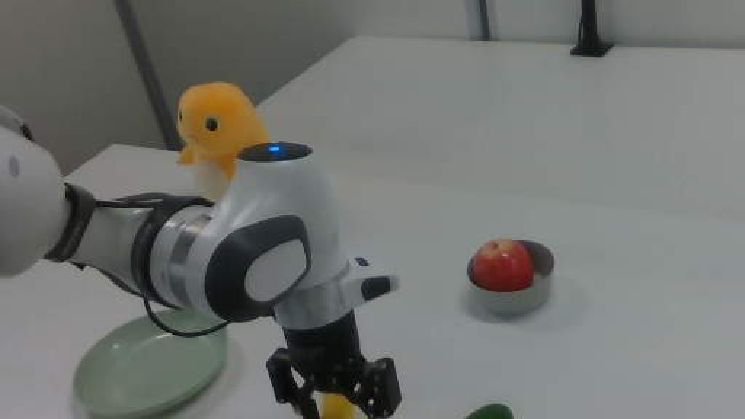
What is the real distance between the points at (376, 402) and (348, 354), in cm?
7.6
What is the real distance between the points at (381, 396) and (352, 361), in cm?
4.8
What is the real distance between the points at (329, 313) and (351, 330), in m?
0.048
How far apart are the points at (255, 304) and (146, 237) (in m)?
0.118
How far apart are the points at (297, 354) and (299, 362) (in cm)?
1.1
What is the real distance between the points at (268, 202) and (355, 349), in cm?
20.9
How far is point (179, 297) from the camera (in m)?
0.773
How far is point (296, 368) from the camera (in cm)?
94.6
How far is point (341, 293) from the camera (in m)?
0.868
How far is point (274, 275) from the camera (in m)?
0.776
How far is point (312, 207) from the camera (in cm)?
81.8
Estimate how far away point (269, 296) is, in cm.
77.6
